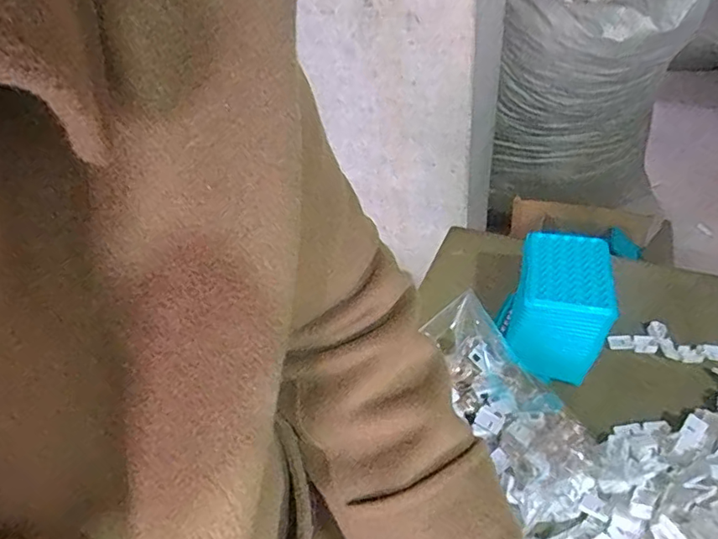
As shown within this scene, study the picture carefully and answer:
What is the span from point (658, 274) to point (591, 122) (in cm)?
90.2

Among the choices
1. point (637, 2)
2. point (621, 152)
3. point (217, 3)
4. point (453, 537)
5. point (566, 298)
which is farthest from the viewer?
point (621, 152)

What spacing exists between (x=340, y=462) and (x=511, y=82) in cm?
129.9

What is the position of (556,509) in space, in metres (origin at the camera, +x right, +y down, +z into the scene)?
(0.186, 0.226, 0.496)

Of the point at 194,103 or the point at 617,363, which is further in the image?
the point at 617,363

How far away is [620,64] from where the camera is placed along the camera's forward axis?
1204mm

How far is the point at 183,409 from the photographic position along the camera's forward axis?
6.46 inches

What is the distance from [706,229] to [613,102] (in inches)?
23.50

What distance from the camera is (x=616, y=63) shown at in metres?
1.20

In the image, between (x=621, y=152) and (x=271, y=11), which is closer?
(x=271, y=11)

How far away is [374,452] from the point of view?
0.29 metres

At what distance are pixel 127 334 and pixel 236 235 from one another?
0.05m

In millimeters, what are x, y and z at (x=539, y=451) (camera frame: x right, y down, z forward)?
(170, 171, 495)

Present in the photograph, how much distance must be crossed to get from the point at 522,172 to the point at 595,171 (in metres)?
0.23

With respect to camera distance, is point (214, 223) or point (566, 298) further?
point (566, 298)

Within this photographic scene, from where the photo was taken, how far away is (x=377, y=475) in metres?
0.29

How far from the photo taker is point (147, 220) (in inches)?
6.43

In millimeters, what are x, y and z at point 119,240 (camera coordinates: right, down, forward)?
(-74, -9, 162)

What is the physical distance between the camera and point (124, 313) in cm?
16.5

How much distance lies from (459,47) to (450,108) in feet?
0.43

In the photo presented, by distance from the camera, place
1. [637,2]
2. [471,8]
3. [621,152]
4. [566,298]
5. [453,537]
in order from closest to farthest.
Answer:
[453,537] → [566,298] → [471,8] → [637,2] → [621,152]

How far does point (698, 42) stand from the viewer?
2.26 metres

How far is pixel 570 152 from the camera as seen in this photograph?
1622mm
